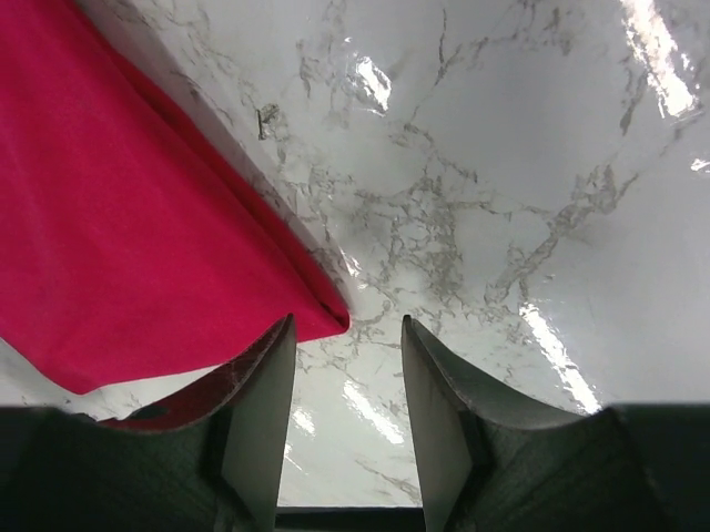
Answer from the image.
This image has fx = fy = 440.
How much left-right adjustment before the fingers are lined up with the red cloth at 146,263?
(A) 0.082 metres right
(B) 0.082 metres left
B
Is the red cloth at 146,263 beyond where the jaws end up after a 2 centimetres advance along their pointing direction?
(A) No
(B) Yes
B
